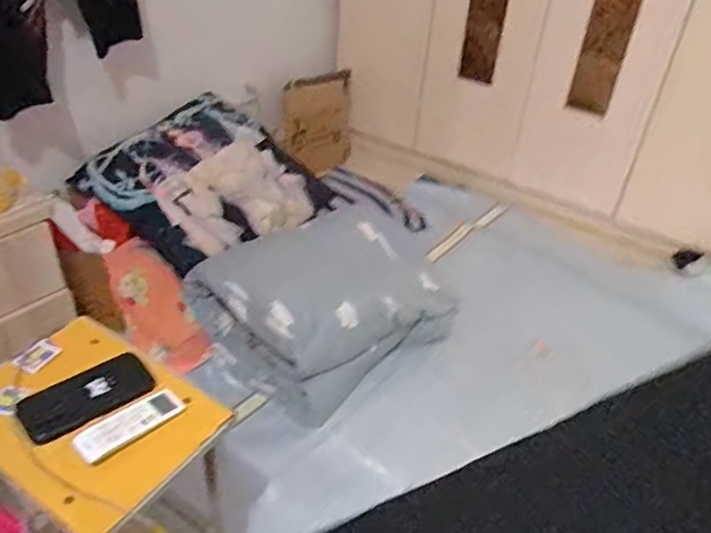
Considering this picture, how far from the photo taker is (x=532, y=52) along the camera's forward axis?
211.3 centimetres

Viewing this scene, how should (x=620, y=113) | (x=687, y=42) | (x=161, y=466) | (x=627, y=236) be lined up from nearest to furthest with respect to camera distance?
(x=161, y=466) → (x=687, y=42) → (x=620, y=113) → (x=627, y=236)

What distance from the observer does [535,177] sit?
234.1cm

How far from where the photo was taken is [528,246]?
2.493 meters

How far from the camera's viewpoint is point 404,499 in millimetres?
302

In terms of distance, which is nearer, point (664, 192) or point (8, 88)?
point (8, 88)

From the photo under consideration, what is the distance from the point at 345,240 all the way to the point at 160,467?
3.092 ft

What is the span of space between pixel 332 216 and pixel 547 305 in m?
1.207

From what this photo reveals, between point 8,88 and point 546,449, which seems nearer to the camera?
point 546,449

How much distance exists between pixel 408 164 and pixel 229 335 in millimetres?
1338

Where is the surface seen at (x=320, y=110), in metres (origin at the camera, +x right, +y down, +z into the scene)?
(-0.131, -0.584, 2.314)

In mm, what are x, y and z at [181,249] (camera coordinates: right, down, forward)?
(-471, -47, 1677)

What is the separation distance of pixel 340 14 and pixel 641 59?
41.73 inches

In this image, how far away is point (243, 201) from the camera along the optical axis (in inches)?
69.98

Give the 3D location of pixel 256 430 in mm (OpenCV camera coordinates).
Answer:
(-237, 395, 1493)

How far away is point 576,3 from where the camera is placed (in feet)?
6.339

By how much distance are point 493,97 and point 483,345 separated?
1.027 metres

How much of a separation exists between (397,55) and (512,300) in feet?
3.586

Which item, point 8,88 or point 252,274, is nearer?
point 8,88

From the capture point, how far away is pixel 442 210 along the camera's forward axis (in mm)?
2600

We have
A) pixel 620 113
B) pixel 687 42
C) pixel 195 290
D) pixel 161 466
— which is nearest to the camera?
pixel 161 466

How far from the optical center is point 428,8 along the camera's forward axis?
217.2cm

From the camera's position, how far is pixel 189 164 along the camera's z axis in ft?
5.594
